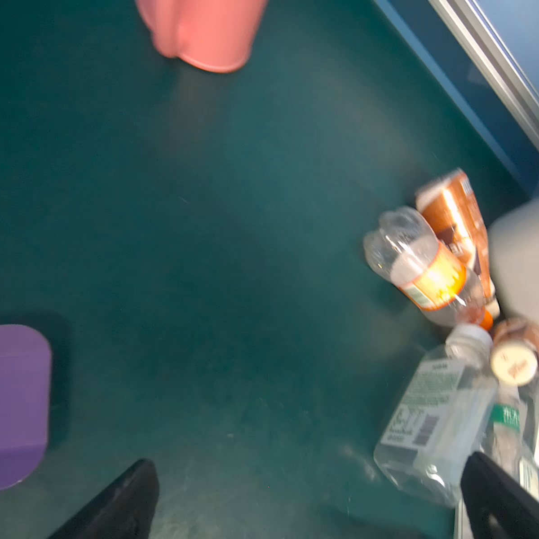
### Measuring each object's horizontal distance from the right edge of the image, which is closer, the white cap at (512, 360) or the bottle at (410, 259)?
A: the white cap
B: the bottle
A: the white cap

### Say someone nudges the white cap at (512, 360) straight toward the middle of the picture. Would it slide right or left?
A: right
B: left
B: left

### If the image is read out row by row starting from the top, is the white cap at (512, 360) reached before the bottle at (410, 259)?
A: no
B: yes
A: no

